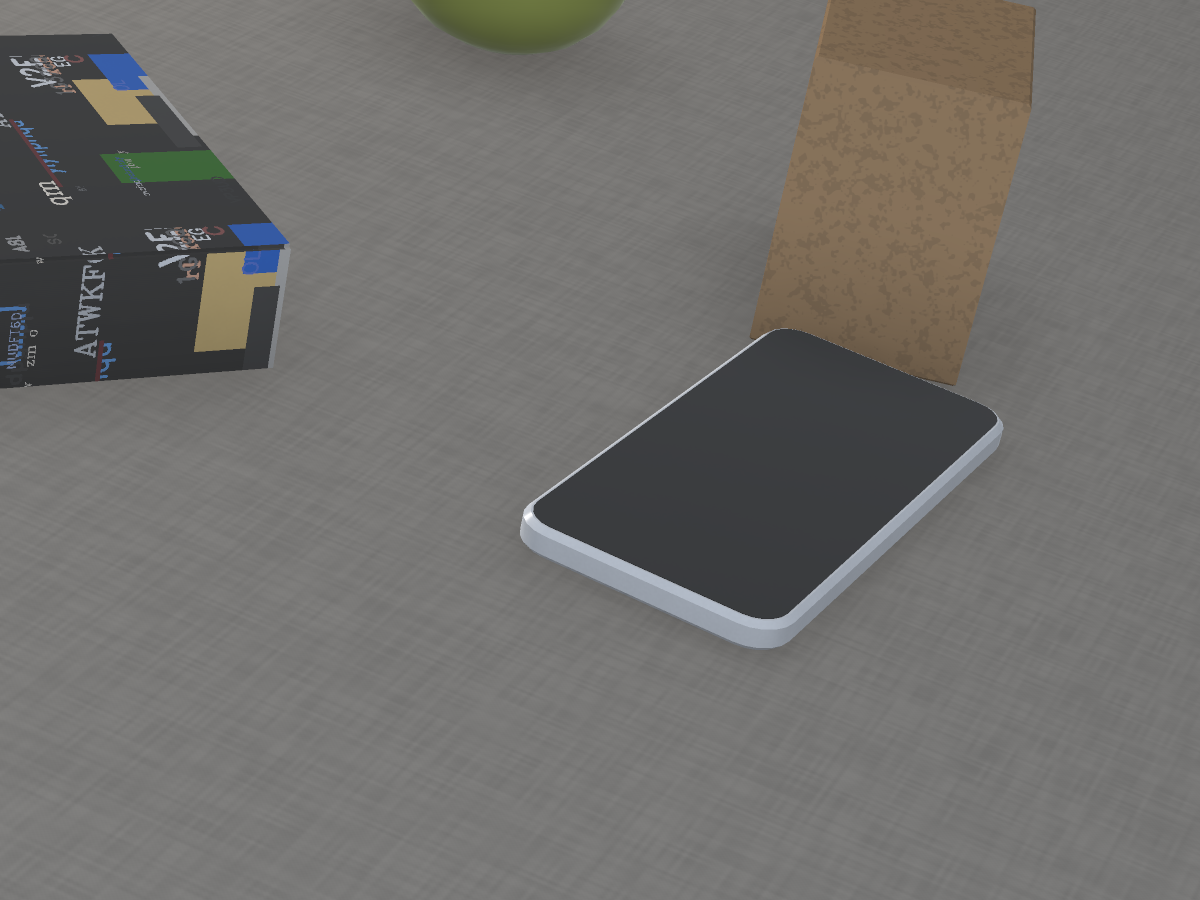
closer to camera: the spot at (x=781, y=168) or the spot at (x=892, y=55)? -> the spot at (x=892, y=55)
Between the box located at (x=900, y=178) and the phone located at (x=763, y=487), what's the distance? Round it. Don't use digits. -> eleven centimetres
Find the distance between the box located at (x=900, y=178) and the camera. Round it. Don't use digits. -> eighty centimetres
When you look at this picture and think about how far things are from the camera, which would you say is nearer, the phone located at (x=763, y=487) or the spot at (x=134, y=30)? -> the phone located at (x=763, y=487)
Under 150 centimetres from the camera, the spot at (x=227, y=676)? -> yes
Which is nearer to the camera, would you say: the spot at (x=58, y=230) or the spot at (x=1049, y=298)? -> the spot at (x=58, y=230)
